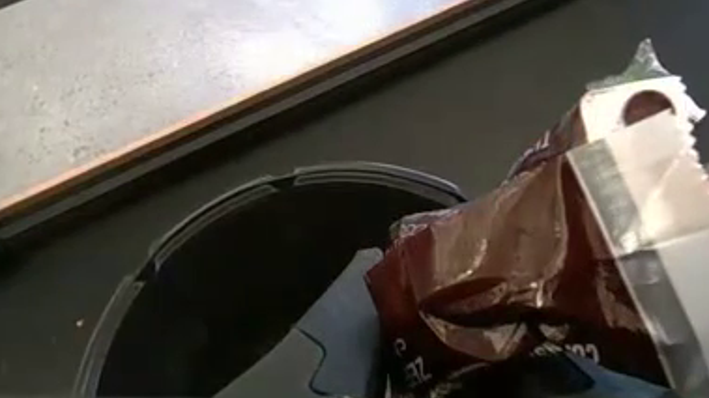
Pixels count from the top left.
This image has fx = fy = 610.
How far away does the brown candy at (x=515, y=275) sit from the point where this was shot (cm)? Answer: approx. 7 cm
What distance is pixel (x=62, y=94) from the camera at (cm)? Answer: approx. 144 cm
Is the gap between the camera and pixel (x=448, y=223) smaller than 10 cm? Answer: yes
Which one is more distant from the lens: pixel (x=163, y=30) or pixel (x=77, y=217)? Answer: pixel (x=163, y=30)
